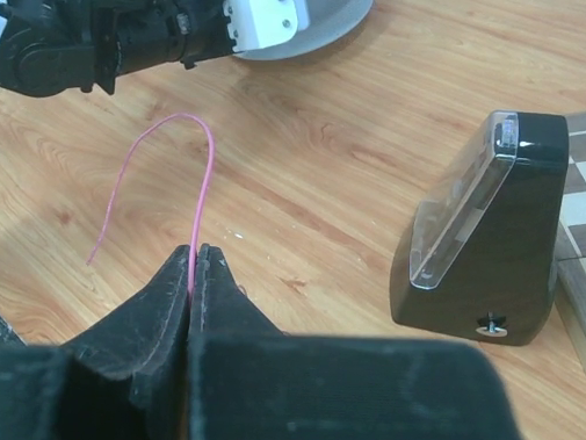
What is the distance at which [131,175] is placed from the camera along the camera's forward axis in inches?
21.09

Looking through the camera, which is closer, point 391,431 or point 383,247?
point 391,431

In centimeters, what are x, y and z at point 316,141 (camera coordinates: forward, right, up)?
(54.1, 2.3, 8.5)

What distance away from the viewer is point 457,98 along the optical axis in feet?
1.821

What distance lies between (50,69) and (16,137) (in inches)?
11.68

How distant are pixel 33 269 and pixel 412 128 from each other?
0.422m

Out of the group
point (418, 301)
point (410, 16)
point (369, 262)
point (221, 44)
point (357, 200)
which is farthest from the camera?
point (410, 16)

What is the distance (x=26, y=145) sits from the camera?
0.573 meters

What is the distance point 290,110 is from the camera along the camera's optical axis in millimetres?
565

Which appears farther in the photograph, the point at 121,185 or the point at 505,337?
the point at 121,185

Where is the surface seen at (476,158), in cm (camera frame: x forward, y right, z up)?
(30.2, 10.3, 3.6)

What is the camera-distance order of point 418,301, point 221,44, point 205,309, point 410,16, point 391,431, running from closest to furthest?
point 391,431 → point 205,309 → point 418,301 → point 221,44 → point 410,16

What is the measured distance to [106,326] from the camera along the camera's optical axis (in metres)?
0.082

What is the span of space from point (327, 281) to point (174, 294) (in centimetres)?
36.6

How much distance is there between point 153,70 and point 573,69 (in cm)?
47.5

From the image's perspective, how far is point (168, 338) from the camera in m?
0.077

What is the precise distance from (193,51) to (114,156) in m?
0.190

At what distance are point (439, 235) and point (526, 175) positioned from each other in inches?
3.21

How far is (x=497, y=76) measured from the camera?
0.566 meters

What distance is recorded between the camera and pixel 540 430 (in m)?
0.393

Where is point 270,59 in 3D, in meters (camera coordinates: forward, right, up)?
(0.581, -0.027, 0.188)

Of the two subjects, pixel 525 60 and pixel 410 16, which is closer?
pixel 525 60

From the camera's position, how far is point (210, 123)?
0.565 meters
